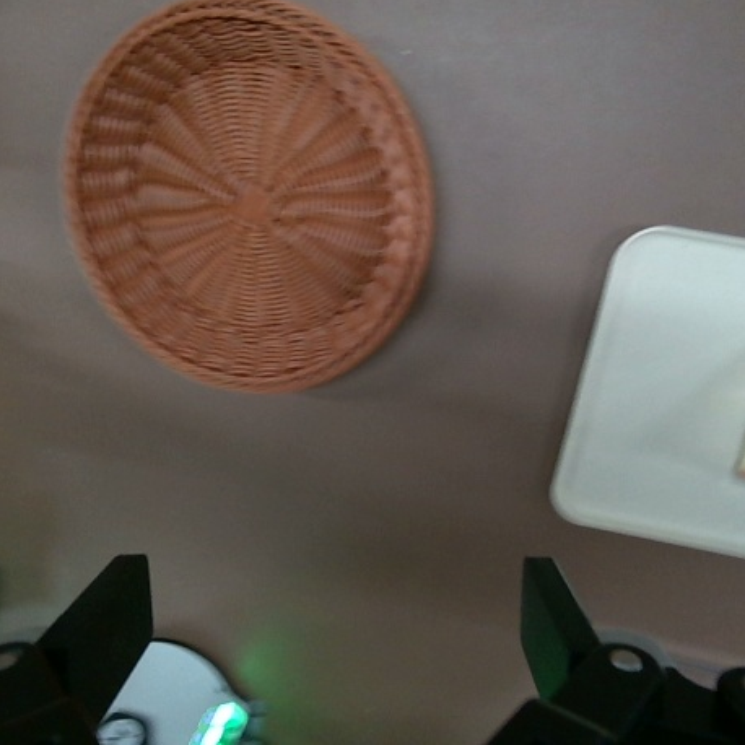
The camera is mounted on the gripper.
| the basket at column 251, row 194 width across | 29 centimetres. |
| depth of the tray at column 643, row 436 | 54 centimetres. |
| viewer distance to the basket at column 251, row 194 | 51 centimetres. |
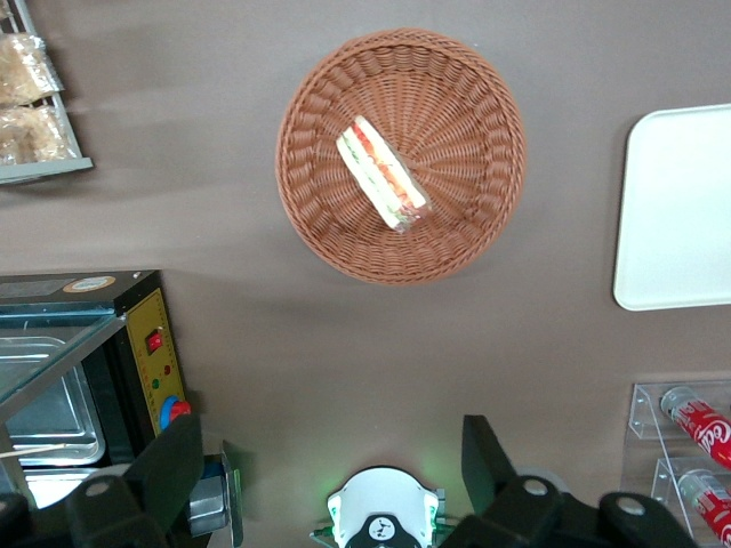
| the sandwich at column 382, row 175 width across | 5 centimetres. |
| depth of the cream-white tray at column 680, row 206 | 58 centimetres. |
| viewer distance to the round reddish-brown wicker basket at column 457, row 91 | 53 centimetres. |
